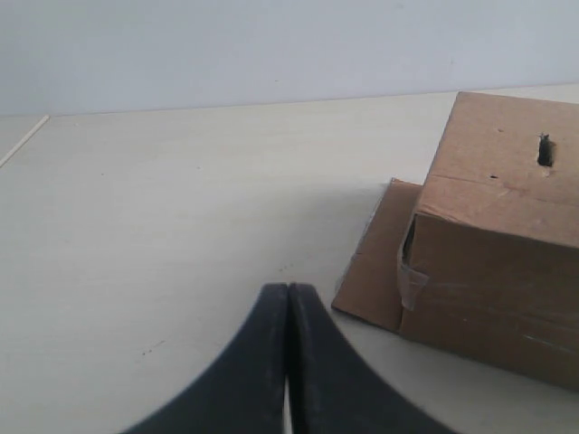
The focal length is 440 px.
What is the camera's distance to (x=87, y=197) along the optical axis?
500mm

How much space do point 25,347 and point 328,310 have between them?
228mm

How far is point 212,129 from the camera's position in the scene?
0.622 meters

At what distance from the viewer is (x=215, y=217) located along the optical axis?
0.452m

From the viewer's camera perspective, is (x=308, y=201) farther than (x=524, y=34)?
No

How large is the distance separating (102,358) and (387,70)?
527 mm

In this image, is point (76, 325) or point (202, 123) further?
point (202, 123)

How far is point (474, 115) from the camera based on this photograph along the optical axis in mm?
358

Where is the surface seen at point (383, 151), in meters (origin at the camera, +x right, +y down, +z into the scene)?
(0.115, -0.055, 0.537)

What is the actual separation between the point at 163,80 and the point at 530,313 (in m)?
0.569

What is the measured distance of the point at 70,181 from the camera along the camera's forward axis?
20.98 inches

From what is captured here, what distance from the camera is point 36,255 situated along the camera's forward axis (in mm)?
423

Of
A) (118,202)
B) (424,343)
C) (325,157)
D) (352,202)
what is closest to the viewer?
(424,343)

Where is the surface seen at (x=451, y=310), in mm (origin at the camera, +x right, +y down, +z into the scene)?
(101, 70, 276)

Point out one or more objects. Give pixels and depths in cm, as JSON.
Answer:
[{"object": "box", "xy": [507, 254], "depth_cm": 24.0}]

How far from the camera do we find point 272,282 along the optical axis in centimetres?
36.9

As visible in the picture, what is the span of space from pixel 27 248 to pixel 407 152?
41.8 centimetres

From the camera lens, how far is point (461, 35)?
2.044 feet
